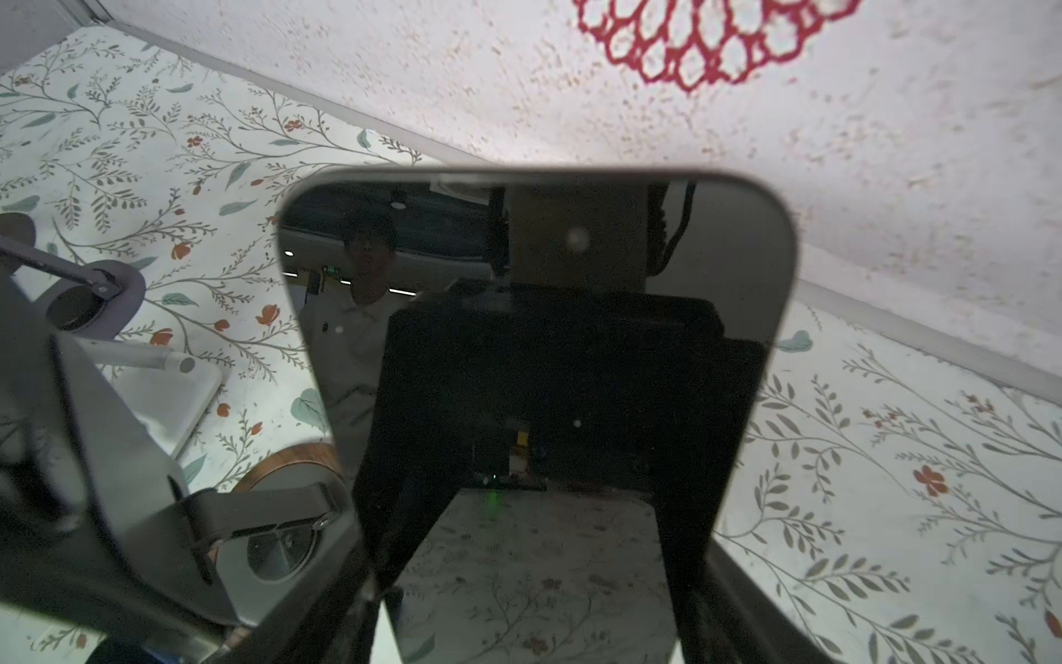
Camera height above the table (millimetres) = 226
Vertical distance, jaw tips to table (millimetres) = 119
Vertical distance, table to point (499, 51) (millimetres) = 70
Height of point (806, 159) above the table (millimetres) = 58
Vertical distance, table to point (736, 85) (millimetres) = 87
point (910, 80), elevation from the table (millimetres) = 109
